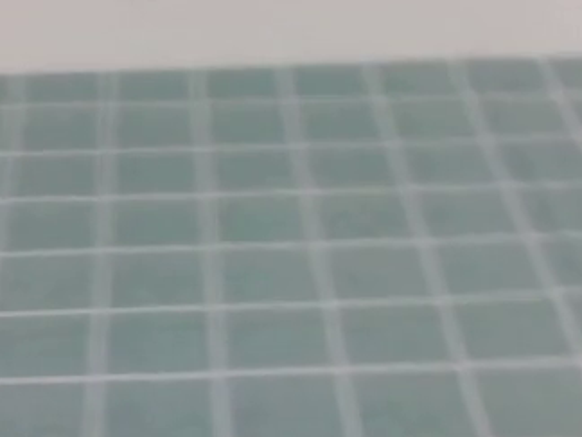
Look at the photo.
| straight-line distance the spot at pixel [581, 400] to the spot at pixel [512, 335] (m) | 0.04 |
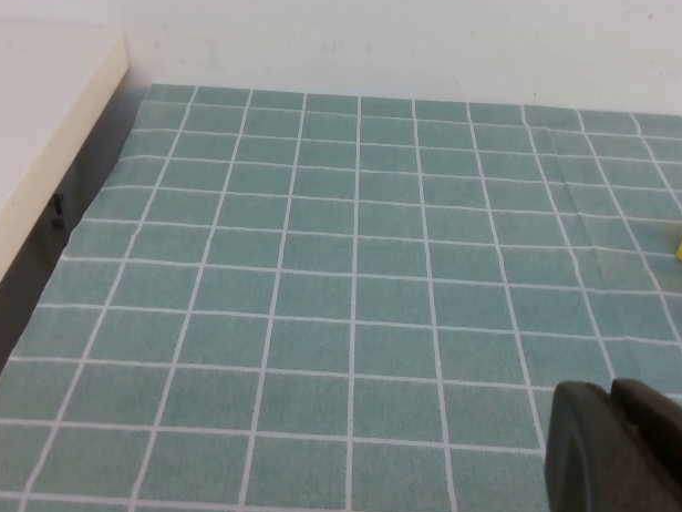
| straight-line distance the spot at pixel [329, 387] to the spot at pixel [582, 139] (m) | 0.34 |
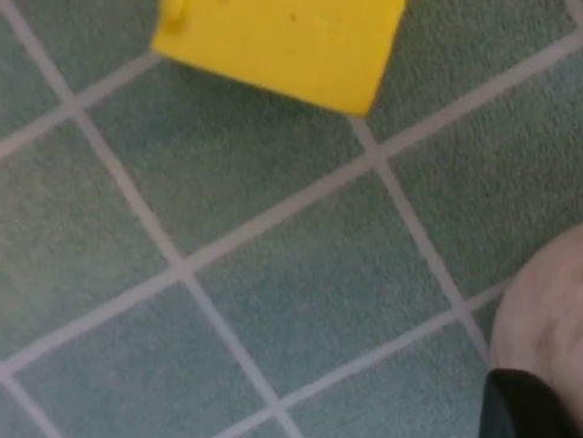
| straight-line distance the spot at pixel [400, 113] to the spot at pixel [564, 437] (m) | 0.08 |
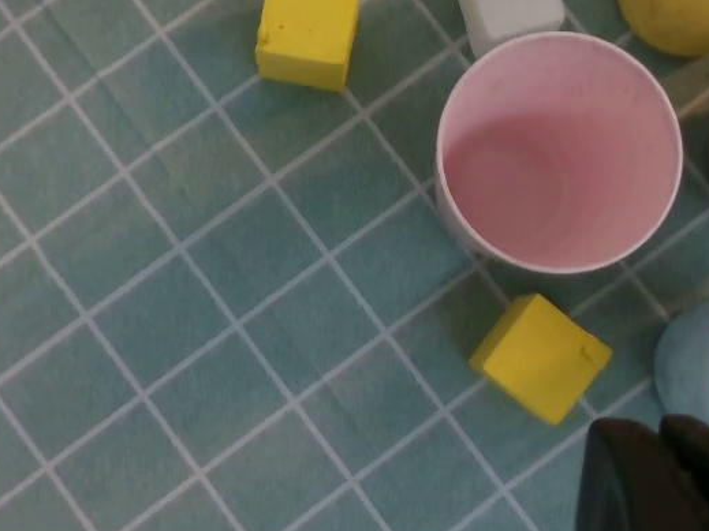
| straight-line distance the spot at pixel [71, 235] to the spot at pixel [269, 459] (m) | 0.13 |
